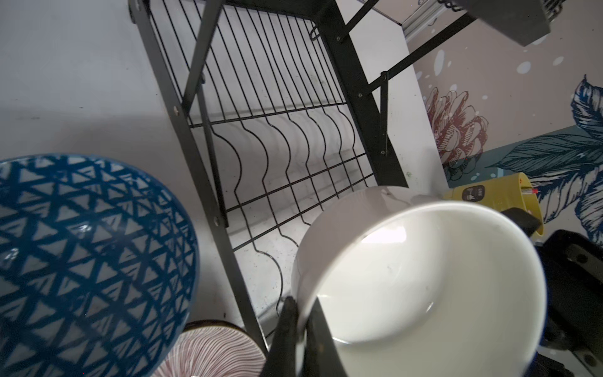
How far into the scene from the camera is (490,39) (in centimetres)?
53.4

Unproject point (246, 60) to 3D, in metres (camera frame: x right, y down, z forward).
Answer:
(-0.072, -0.155, 0.284)

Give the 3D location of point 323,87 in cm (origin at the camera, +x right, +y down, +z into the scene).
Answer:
(4.0, -15.6, 36.8)

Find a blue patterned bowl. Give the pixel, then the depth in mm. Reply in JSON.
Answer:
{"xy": [82, 261], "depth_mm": 133}

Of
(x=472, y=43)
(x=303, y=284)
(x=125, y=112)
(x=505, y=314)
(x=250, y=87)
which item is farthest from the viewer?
(x=472, y=43)

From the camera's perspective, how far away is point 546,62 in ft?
1.513

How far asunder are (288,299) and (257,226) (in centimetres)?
16.9

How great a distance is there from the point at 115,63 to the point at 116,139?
7.7 cm

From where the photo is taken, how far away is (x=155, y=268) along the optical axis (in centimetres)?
14.3

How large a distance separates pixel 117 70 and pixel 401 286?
1.010ft

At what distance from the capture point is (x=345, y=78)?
0.366 metres

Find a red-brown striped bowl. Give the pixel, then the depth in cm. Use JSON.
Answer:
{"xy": [212, 352], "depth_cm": 17.7}

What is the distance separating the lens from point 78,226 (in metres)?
0.133

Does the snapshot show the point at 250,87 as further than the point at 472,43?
No

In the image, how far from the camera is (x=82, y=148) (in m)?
0.186

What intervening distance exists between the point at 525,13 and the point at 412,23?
71.0 centimetres

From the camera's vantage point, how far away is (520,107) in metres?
0.502

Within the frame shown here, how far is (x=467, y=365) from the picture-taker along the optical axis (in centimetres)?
10.6

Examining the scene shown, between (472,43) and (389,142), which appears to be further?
(472,43)
